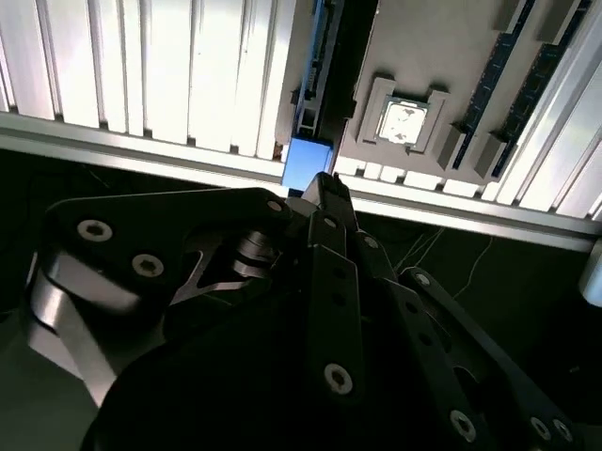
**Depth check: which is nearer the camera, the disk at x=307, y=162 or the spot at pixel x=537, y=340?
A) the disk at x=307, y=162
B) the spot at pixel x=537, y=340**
A)

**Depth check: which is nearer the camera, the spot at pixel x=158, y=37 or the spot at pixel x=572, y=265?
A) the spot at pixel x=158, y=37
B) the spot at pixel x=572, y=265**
A)

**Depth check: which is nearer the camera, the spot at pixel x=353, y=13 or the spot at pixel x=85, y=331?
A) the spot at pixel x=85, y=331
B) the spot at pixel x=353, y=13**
A)

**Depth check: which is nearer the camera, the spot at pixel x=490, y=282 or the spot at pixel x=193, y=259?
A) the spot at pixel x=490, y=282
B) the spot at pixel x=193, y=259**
B)

